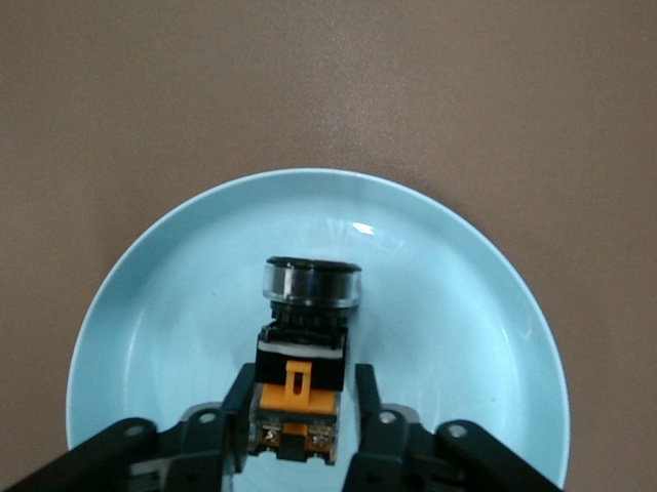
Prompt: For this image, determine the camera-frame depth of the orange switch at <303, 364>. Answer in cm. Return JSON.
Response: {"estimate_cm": 12.9}

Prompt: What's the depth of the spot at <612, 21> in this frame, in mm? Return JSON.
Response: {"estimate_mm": 158}

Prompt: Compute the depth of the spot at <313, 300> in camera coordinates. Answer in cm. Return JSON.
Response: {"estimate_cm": 13.1}

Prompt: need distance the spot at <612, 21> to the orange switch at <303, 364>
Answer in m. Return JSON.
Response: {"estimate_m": 0.179}

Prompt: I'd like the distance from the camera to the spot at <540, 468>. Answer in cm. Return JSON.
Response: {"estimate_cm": 14.6}

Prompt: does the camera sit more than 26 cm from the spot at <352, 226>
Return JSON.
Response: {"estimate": false}

